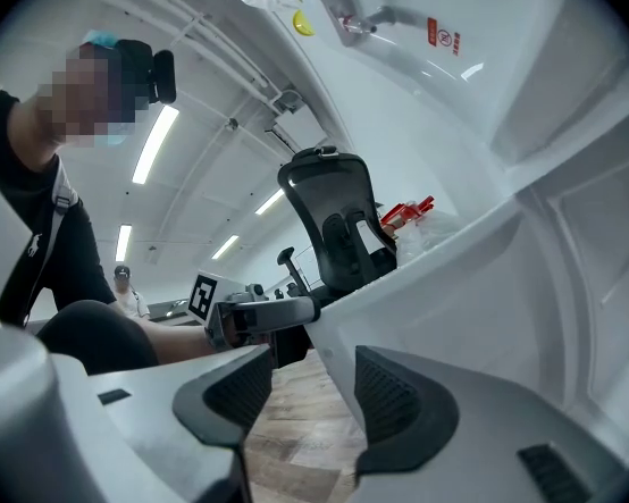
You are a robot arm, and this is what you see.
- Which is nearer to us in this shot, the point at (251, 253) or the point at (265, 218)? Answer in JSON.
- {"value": "point at (265, 218)"}
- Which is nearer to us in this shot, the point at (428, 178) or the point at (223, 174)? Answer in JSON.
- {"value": "point at (428, 178)"}
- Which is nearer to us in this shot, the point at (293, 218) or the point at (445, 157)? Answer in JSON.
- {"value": "point at (445, 157)"}
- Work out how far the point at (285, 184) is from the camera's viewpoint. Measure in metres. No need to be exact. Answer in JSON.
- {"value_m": 0.7}
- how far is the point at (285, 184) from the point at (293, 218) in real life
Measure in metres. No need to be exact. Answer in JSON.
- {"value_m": 4.4}
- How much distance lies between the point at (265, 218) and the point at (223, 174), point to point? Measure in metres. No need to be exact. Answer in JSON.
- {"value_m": 1.9}
